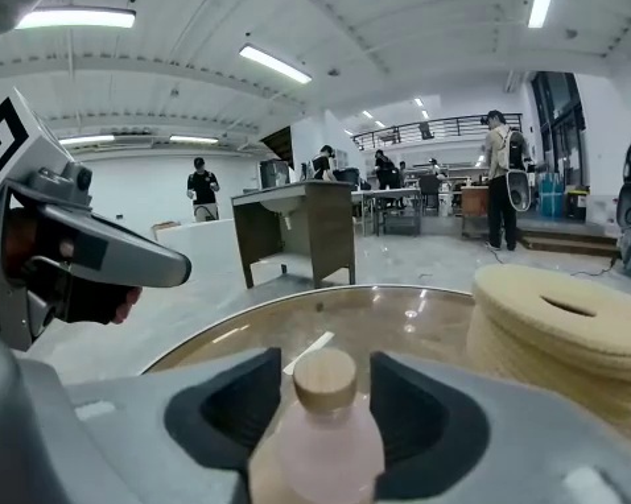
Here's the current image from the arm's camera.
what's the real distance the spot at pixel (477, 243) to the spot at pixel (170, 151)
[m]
6.85 m.
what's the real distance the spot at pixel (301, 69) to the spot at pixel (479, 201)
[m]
3.50 m.
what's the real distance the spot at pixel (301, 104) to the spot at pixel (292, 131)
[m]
0.77 m.
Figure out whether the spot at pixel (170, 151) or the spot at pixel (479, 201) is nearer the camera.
The spot at pixel (479, 201).
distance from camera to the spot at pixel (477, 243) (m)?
2.30 m.
